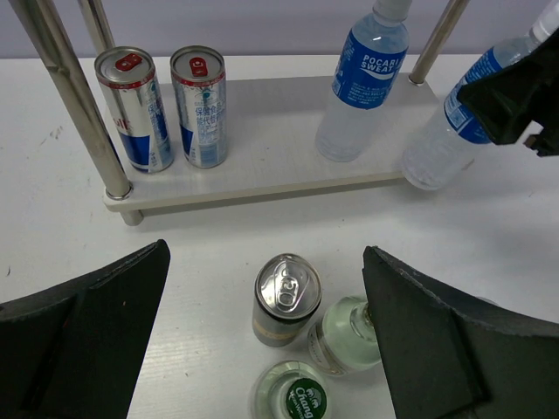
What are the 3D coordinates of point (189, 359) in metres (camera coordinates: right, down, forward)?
(-0.097, 0.161, 0.371)

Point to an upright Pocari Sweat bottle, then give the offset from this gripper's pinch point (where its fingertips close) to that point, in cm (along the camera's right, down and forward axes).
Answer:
(362, 83), offset (9.5, -15.2, 20.7)

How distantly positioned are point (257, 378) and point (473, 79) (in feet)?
1.20

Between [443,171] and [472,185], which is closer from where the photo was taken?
[443,171]

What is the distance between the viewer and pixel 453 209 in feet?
1.71

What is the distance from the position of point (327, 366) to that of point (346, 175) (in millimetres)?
234

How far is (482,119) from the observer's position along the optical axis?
0.29m

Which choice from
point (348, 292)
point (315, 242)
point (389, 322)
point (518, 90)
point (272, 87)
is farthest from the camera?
point (272, 87)

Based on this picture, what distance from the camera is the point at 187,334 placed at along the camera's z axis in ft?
1.26

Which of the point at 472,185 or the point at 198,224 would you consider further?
the point at 472,185

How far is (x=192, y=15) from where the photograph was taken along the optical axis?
1.860 ft

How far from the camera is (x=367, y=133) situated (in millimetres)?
433

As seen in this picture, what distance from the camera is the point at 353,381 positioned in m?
0.38

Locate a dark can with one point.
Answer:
(286, 298)

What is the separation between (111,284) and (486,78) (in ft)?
1.04

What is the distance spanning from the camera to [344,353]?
287mm

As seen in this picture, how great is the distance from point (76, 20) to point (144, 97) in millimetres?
349

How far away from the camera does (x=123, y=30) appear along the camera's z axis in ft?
1.85

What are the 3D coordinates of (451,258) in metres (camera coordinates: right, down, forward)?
(0.244, 0.066, 0.478)
